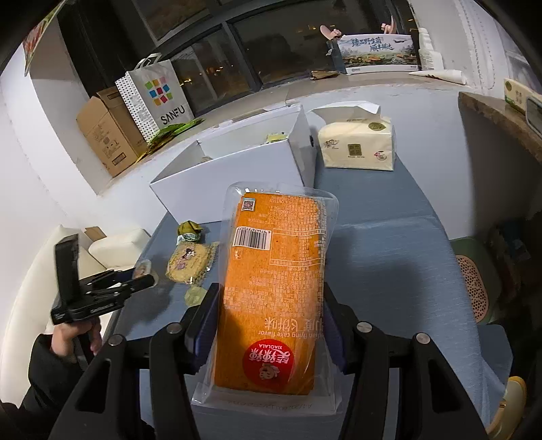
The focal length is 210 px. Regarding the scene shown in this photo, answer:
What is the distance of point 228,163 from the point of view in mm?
280

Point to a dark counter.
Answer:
(498, 115)

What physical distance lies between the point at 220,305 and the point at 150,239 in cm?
43.8

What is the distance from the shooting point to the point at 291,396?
7.6 centimetres

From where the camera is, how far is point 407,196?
0.853ft

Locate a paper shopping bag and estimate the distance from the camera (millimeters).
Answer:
(156, 98), 696 millimeters

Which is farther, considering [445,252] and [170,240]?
[170,240]

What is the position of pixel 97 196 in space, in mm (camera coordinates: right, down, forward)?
(-801, -180, 727)

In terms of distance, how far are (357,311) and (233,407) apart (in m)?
0.158

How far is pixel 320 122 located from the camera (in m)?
0.429

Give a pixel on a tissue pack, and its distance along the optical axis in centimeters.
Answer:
(357,146), 30.5 centimeters

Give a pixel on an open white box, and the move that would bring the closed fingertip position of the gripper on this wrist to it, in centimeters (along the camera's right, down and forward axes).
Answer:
(230, 176), offset (-5.5, -12.2, 16.8)

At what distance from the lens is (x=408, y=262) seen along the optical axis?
19.7 centimetres

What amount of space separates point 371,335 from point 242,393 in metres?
0.065

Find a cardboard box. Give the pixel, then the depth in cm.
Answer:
[105, 135], 63.0 cm

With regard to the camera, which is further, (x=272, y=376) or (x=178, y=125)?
(x=178, y=125)

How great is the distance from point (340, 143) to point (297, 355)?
33.6 cm

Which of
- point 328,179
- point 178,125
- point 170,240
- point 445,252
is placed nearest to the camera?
point 445,252

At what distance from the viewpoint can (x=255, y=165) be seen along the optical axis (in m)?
0.274

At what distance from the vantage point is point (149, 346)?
2.40 inches

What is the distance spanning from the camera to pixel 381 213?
259mm

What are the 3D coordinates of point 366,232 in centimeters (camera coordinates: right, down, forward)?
(12.8, -0.2, 24.9)

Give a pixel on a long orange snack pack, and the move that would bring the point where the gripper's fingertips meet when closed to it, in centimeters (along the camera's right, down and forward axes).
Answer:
(274, 254), offset (0.3, -2.6, -2.1)
